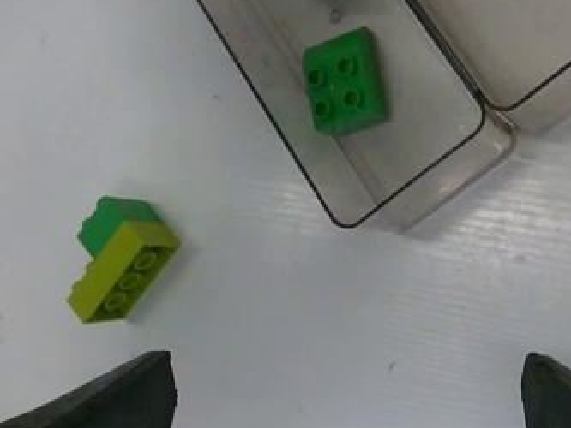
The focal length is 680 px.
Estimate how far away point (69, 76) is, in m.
0.41
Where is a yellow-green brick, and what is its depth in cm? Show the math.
Pixel: (119, 276)
Edges: (84, 322), (160, 220)
Size in pixels = sqrt((160 - 84)^2 + (322 - 220)^2) = 127 px
Real size ≈ 7.0 cm
Depth = focal length * real size / size in pixels = 680 * 7.0 / 127 = 37.5 cm
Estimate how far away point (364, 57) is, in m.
0.32
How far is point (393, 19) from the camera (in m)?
0.33
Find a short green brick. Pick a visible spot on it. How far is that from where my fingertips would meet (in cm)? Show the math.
Where the fingertips would meet: pixel (345, 371), depth ≈ 14.9 cm
Short green brick: pixel (110, 213), depth ≈ 36.6 cm
Forward = object depth - fingertip depth = 36.6 - 14.9 = 21.7 cm
Right of the fingertips ≈ -13.7 cm
Down from the fingertips ≈ -5.8 cm
Total distance = sqrt(forward^2 + right^2 + down^2) = sqrt(21.7^2 + (-13.7)^2 + (-5.8)^2) = 26.3 cm
